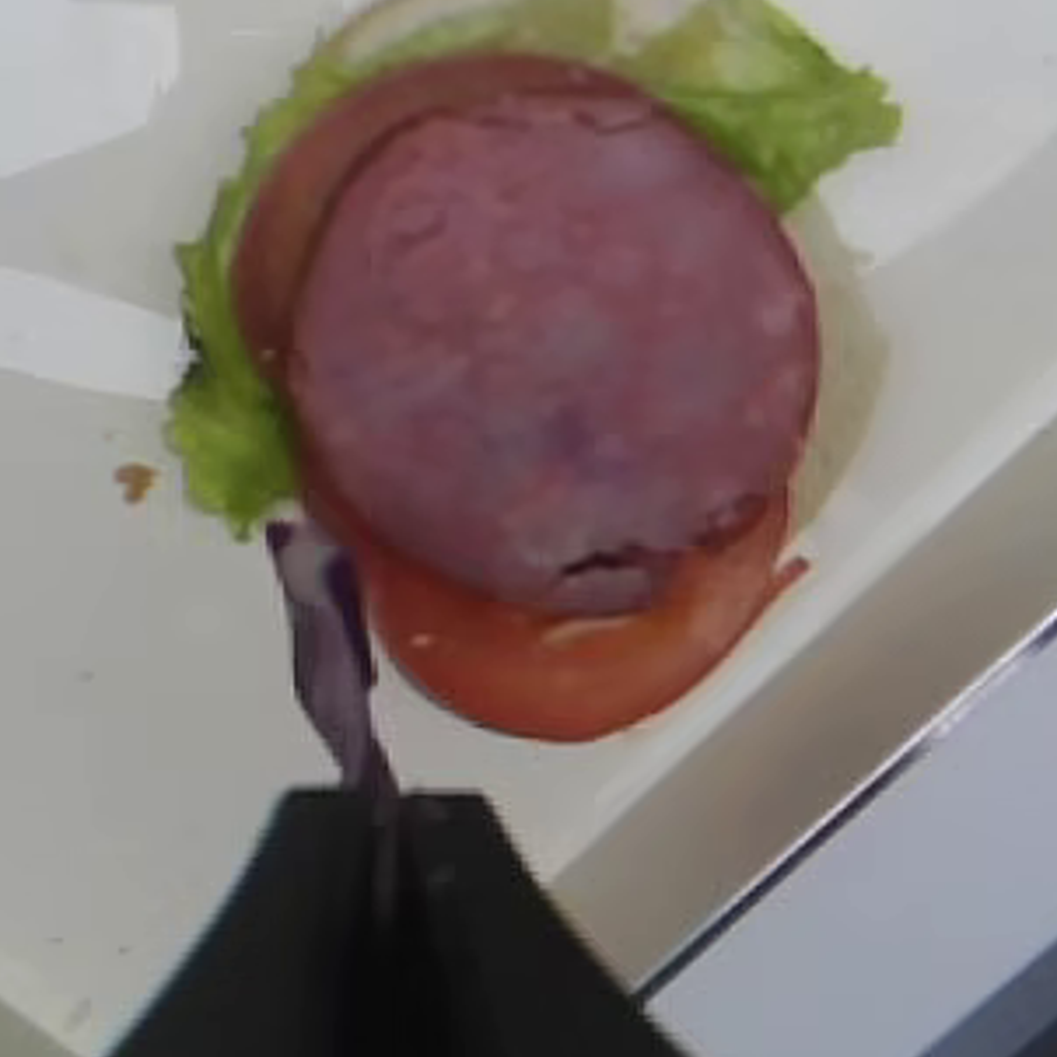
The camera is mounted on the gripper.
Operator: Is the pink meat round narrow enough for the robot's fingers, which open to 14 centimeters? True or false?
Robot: True.
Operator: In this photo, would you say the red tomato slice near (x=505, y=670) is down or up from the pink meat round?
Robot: down
